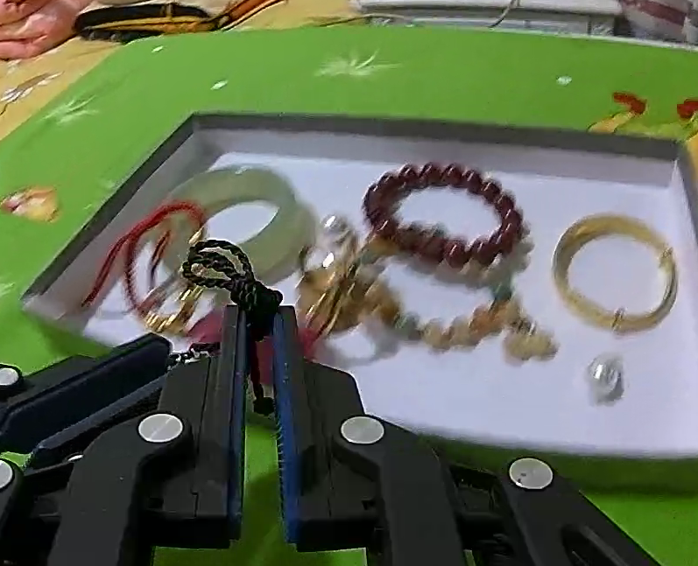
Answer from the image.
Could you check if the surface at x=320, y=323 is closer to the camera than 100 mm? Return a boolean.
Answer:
False
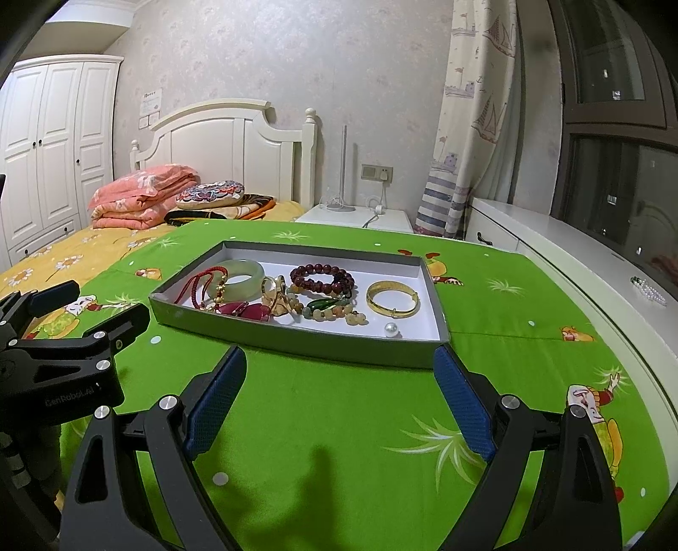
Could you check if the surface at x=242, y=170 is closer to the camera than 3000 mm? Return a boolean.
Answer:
True
